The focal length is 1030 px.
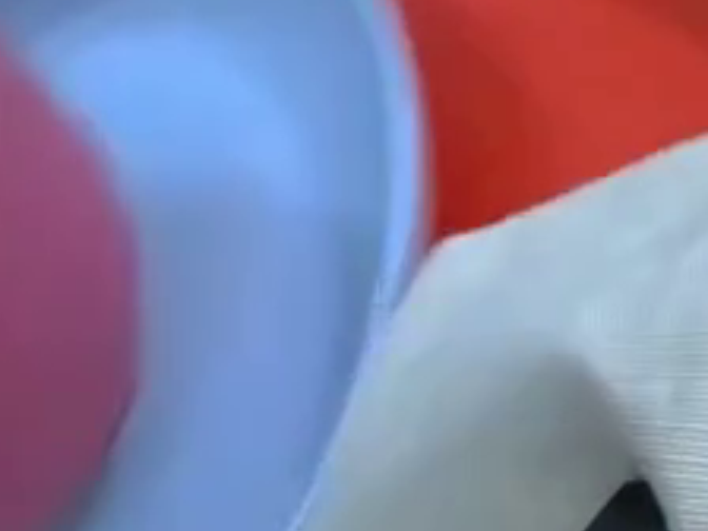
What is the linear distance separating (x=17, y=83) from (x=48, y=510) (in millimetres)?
92

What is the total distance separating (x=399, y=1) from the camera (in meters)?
0.299

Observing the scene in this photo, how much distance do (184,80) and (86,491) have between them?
131 mm

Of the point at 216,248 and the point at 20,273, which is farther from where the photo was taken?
the point at 216,248

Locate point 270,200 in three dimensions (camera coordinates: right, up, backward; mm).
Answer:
(-20, 17, -284)

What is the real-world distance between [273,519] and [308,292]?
0.186 feet

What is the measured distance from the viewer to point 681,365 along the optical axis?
0.098 metres

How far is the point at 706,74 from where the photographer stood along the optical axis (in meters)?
0.223

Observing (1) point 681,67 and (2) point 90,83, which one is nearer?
(1) point 681,67

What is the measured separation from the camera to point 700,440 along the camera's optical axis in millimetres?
93

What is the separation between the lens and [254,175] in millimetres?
294

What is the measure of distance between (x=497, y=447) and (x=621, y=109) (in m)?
0.135

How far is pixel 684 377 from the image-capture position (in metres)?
0.097

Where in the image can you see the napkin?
(636,450)

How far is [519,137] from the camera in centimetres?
25.0

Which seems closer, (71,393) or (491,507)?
(491,507)

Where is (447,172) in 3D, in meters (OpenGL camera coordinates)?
(0.024, 0.023, -0.261)

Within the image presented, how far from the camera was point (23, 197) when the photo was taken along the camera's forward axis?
8.59 inches
